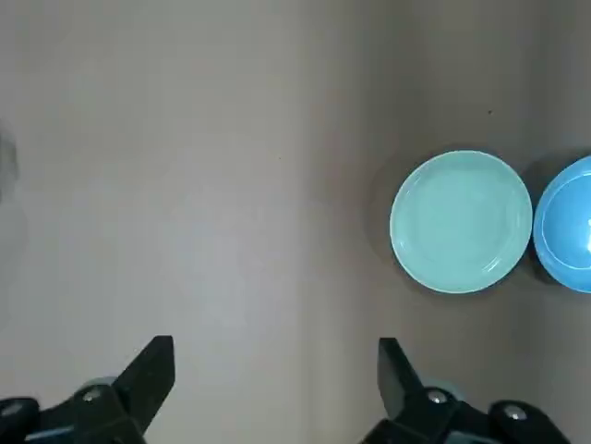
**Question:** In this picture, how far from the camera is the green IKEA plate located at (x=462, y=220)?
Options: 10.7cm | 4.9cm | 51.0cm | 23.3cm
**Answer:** 51.0cm

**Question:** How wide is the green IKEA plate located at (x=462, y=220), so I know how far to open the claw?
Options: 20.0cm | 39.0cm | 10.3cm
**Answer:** 20.0cm

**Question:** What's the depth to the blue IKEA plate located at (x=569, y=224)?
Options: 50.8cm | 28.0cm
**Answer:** 50.8cm

